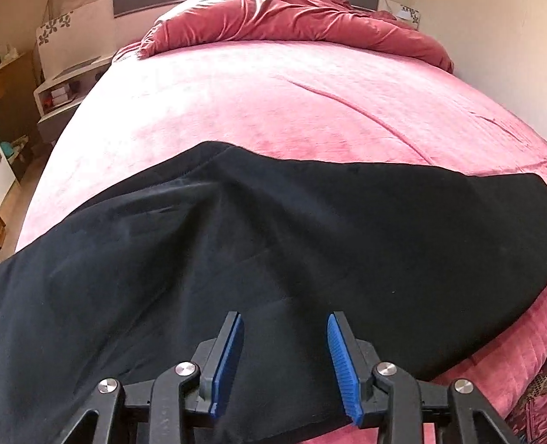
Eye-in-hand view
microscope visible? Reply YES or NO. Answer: NO.
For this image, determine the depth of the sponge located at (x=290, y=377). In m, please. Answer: Can't see any sponge.
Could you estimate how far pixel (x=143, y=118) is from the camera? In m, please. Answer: 0.387 metres.
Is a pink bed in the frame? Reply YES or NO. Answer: YES.
